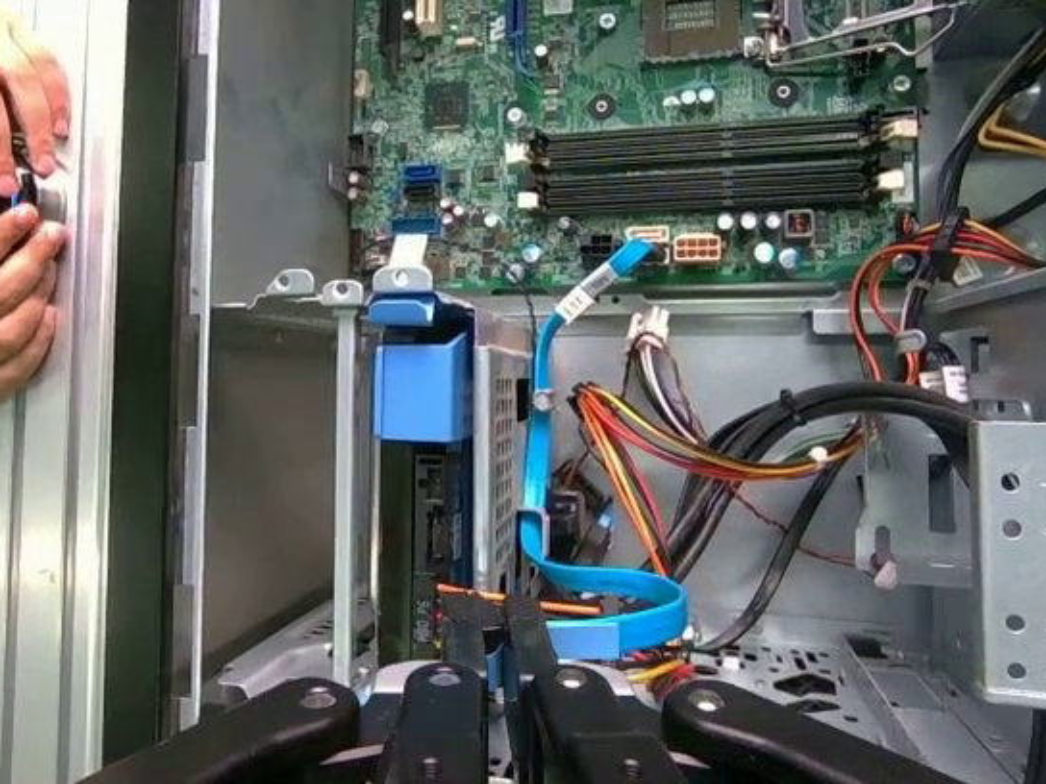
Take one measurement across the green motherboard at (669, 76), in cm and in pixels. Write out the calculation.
True span ≈ 24.5 cm
Edge pixels: (354, 76), (916, 76)
Apparent span = 916 − 354 = 562 px
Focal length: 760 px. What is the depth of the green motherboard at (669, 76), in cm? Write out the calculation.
Distance from the camera = focal length × true span / apparent span = 760 × 24.5 / 562 = 33.1 cm
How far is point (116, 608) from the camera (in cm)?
21.3
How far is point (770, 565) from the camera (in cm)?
31.6
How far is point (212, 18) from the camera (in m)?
0.223
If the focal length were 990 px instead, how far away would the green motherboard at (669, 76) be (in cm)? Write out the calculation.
Distance from the camera = focal length × true span / apparent span = 990 × 24.5 / 562 = 43.2 cm
